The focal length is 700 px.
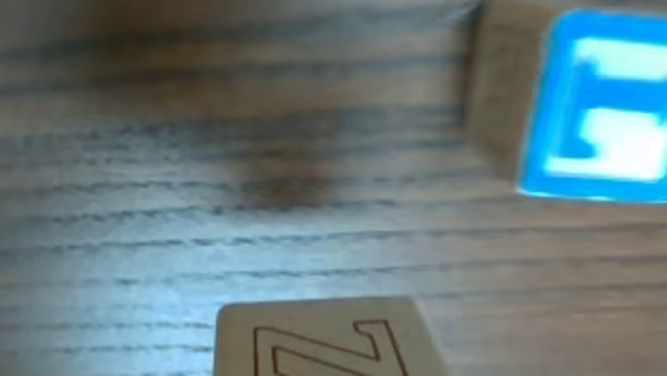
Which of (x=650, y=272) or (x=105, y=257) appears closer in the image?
(x=105, y=257)

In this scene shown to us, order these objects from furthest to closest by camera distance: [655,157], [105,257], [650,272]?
1. [650,272]
2. [105,257]
3. [655,157]

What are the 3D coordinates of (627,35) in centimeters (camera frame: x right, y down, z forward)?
(4.5, -2.3, 10.8)

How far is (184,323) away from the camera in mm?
148

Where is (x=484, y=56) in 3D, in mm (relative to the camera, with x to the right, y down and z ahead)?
(28, -24, 132)

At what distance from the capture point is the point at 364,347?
0.310ft

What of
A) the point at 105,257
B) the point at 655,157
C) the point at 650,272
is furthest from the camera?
the point at 650,272

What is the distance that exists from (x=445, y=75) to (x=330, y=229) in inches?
1.53

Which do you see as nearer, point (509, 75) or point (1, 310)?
point (509, 75)

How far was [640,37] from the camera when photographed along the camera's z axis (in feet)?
0.357

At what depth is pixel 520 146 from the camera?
115 millimetres

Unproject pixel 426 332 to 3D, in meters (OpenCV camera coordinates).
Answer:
(0.013, 0.021, 0.098)

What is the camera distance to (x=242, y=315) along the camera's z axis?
100 millimetres

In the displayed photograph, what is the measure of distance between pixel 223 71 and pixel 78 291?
5.5cm

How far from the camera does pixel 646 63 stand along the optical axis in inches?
4.33

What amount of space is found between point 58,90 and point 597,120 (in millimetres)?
94

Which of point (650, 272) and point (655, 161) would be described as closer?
point (655, 161)

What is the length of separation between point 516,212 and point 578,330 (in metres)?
0.036

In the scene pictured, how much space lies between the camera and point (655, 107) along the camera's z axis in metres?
0.113

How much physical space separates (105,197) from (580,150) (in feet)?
0.288

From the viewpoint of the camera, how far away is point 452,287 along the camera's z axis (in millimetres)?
154

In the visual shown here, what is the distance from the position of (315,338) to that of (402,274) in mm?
58

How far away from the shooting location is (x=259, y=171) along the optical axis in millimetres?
138
